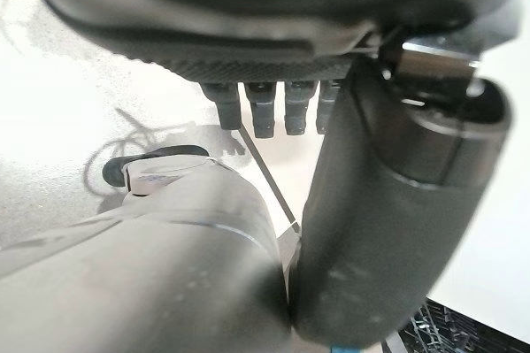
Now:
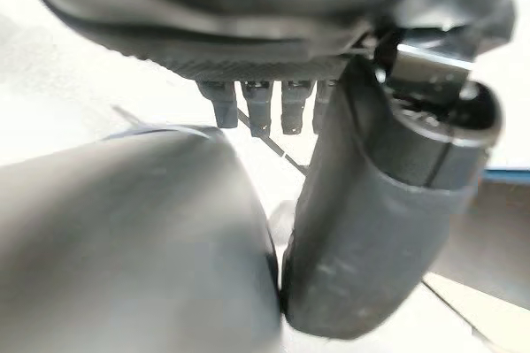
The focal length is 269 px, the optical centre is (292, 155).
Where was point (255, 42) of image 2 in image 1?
on the gripper
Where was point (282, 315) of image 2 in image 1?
on the gripper
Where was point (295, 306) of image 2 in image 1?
on the gripper
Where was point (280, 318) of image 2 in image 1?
on the gripper
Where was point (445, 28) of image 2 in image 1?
moved
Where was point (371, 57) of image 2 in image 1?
on the gripper
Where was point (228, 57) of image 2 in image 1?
on the gripper
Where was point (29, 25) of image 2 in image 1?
hidden
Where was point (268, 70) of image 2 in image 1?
on the gripper
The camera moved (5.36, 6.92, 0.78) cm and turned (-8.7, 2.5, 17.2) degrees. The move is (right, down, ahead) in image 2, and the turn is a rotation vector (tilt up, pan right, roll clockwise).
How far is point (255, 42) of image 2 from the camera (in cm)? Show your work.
In image 1: it moves with the camera, so can't triangulate
Estimated depth ≈ 5.8 cm
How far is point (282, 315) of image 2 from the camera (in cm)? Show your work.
In image 1: it moves with the camera, so can't triangulate
Estimated depth ≈ 8.5 cm
